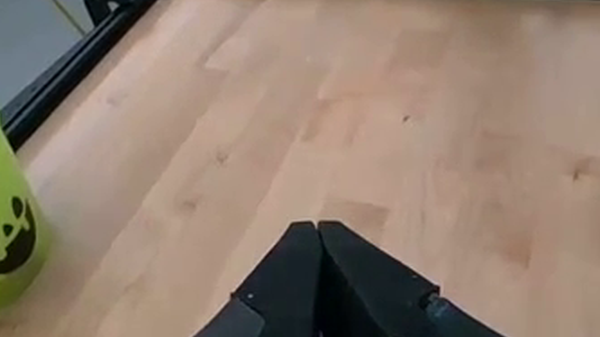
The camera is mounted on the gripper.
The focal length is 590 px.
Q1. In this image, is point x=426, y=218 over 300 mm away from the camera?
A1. yes

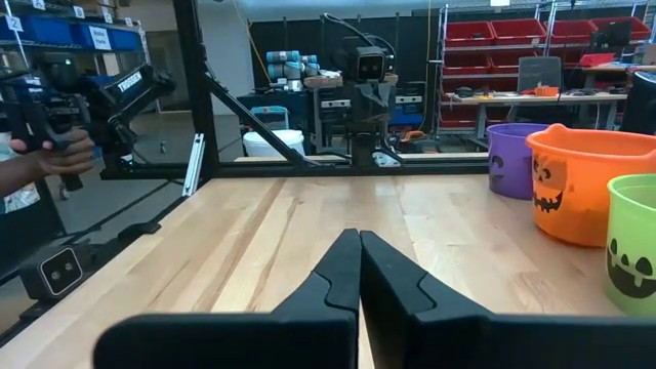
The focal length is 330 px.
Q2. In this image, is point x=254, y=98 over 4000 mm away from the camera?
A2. no

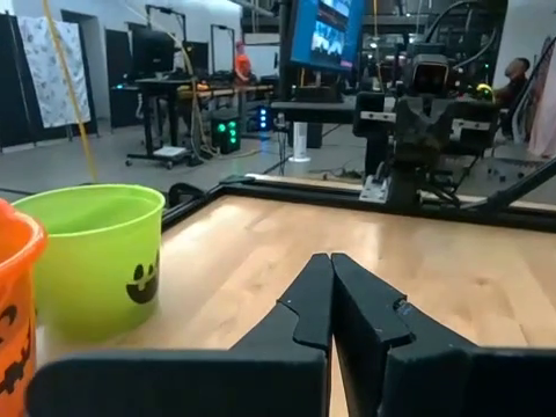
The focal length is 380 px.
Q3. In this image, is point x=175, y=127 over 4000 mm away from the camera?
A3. yes

